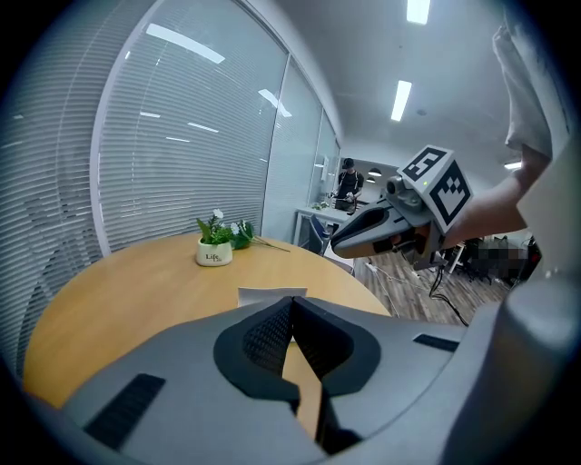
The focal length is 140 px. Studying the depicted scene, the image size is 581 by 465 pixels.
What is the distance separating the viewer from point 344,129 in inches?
126.57

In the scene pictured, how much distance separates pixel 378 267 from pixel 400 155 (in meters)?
3.34

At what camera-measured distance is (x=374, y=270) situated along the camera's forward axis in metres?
2.03

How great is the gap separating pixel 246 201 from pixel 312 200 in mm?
1609

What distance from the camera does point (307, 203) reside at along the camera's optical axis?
7.376 ft

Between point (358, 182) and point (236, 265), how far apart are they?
2.55m

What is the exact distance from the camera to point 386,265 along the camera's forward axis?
2224 millimetres

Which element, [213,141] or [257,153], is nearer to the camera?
[213,141]

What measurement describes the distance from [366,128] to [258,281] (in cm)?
462.1

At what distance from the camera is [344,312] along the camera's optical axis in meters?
0.08

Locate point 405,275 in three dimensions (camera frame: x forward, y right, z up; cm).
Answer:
(194.5, 200.6, -77.7)

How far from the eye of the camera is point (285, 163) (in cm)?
138.4

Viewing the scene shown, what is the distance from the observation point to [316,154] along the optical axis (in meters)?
2.05

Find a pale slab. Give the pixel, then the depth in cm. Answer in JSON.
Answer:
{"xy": [265, 293], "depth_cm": 31.1}

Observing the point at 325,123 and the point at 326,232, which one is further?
the point at 325,123

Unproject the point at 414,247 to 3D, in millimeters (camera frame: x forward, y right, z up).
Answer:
(149, 167, -22)

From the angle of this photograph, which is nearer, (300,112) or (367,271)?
(300,112)

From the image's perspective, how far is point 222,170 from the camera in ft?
2.59
